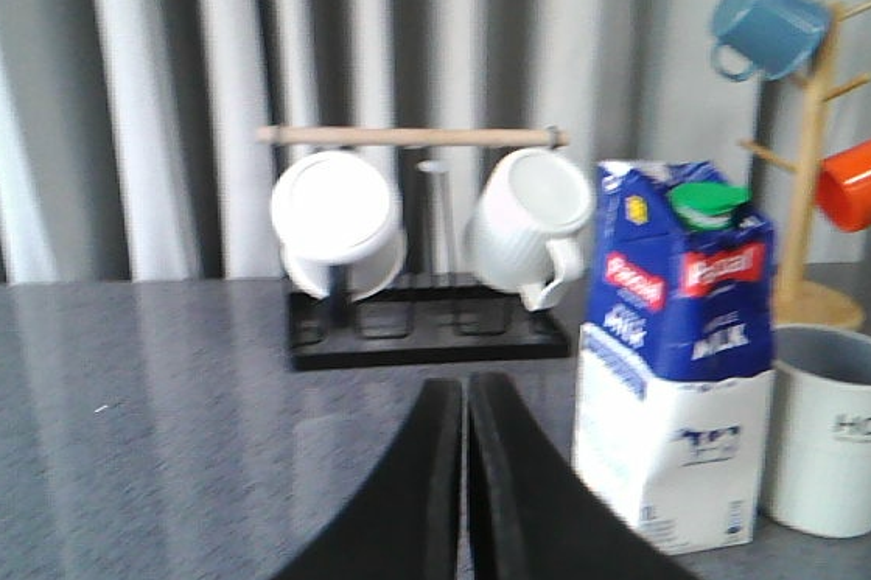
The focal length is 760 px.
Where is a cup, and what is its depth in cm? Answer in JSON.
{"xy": [850, 395], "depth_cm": 38.2}
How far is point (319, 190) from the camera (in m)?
0.519
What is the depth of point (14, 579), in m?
0.366
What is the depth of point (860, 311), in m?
0.719
